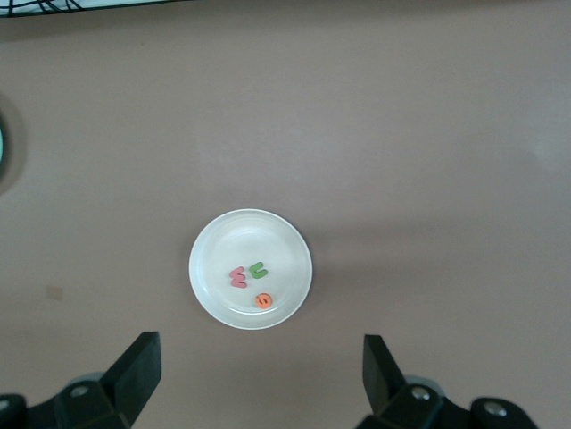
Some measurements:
Q1. At what distance from the camera does the spot at [183, 407] appear? Round it. Tell me briefly.
A1. I'd say 60 cm.

Q2. How far do you reckon the spot at [247, 126] is from the spot at [527, 153]? Round it. Tell me briefly.
A2. That's roughly 45 cm.

Q3. distance camera the spot at [247, 126]
Round it. Tell me briefly.
A3. Close to 56 cm.

